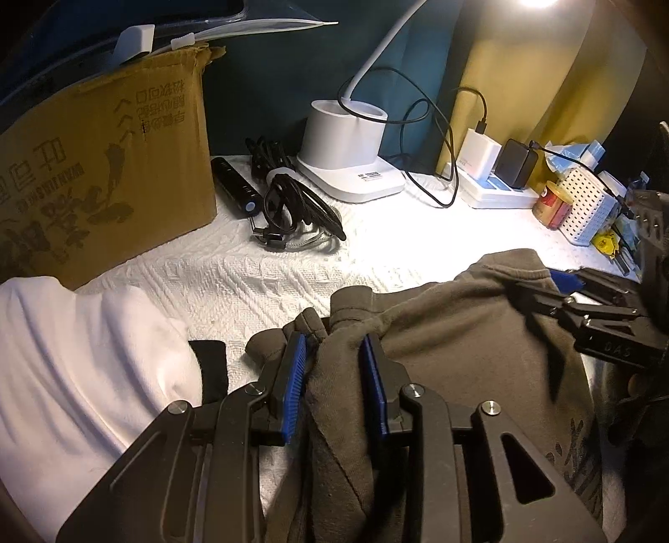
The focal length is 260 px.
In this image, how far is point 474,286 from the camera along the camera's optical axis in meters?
0.146

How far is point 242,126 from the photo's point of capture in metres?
0.224

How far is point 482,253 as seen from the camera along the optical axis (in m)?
0.219

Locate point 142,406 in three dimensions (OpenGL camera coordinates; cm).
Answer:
(-7.2, -4.9, -6.9)

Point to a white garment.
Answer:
(84, 355)

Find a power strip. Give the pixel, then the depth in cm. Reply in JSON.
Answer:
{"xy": [494, 192], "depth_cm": 26.5}

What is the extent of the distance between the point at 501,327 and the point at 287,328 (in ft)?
0.433

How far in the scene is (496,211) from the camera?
0.932 ft

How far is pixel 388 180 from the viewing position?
0.250m

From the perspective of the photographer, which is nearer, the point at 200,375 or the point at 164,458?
the point at 164,458

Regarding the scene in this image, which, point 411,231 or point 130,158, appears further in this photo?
point 411,231

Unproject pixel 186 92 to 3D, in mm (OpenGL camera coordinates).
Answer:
(-77, 97, -92)

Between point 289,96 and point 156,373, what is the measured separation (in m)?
0.254

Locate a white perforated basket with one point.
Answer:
(586, 213)

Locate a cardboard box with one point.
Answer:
(105,167)

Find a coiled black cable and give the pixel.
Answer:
(293, 209)

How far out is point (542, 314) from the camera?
0.137 m

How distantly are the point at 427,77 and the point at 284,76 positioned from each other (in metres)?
0.158

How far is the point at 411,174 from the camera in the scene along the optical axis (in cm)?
29.7

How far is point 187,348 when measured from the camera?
0.094 metres

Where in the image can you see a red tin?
(554, 205)

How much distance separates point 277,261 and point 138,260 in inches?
4.03

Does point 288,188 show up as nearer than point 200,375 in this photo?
No
